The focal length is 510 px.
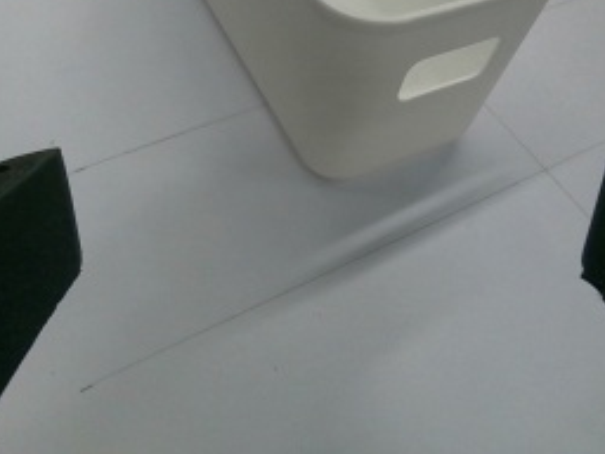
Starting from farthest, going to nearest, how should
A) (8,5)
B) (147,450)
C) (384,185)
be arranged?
(8,5) > (384,185) > (147,450)

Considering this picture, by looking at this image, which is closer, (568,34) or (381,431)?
(381,431)

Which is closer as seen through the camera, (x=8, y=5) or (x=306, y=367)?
(x=306, y=367)

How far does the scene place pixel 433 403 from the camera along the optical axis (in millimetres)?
187

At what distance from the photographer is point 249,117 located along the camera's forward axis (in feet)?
0.815

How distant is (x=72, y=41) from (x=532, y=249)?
250 mm

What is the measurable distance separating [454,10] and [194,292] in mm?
135

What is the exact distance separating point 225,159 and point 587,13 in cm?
24.2

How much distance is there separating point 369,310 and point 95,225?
0.386ft

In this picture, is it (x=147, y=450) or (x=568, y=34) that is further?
(x=568, y=34)

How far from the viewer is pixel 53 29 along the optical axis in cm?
27.0

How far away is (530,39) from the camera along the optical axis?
0.292 metres

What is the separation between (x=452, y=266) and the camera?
0.706 feet

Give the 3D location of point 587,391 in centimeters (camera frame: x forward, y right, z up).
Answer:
(19.3, 10.6, -6.1)

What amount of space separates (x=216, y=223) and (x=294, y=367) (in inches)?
2.70

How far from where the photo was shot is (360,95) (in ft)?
0.581

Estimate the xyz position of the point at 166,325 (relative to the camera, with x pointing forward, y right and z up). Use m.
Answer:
(0.194, -0.051, -0.037)

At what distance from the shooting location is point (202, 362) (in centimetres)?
18.8

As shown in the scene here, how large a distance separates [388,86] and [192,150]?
0.101 meters

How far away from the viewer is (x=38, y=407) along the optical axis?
17.6 centimetres

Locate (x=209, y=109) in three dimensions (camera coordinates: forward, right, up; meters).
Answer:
(0.249, -0.046, 0.057)

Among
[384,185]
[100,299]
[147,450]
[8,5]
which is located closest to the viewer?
[147,450]

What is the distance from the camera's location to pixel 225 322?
19.6 centimetres
